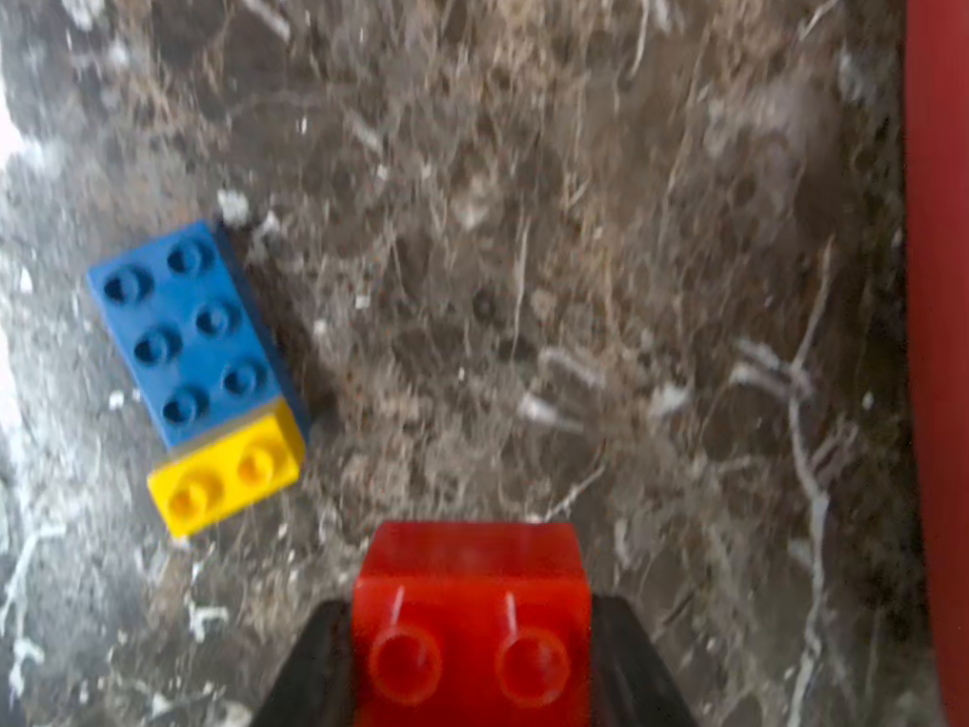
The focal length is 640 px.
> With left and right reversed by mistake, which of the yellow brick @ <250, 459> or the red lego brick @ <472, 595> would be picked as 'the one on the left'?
the red lego brick
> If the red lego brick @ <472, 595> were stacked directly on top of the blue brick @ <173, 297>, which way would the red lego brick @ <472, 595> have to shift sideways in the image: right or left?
left
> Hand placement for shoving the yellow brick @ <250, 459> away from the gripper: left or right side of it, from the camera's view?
right
